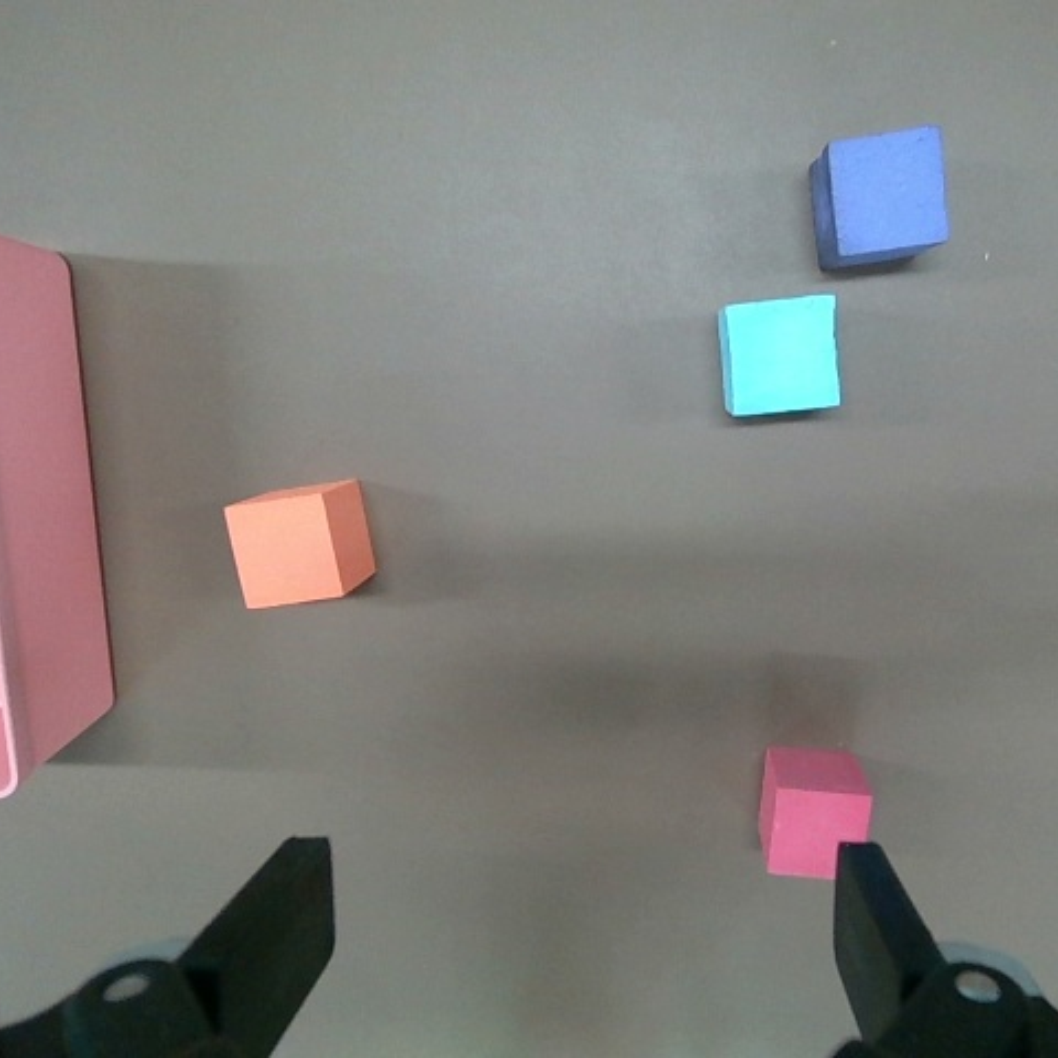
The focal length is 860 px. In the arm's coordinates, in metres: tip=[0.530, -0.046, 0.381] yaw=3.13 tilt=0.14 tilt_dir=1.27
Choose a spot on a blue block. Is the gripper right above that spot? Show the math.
Blue block: pixel (878, 186)
Where the gripper would land: (650, 500)
Gap right in the picture ~ 0.123 m
Gap up in the picture ~ 0.175 m
Picture right, in the arm's axes = (cos(yaw), sin(yaw)) = (cos(3.13), sin(3.13)) = (-1.000, 0.012)
Picture up, in the arm's axes = (-sin(yaw), cos(yaw)) = (-0.012, -1.000)
Move = gap right * picture right + gap up * picture up = 0.123 * (-1.000, 0.012) + 0.175 * (-0.012, -1.000) = (-0.125, -0.174) m
Goal = tip + move = (0.530, -0.046) + (-0.125, -0.174) = (0.405, -0.220) m
Length of the move = sqrt((-0.125)**2 + (-0.174)**2) = 0.214 m
Lined up (within 0.02 m)? 0.214 >= 0.02, so no
